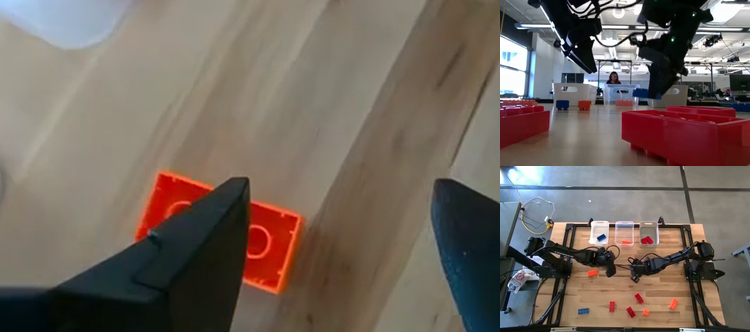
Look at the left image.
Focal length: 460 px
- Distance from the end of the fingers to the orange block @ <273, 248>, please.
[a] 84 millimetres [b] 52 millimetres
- a
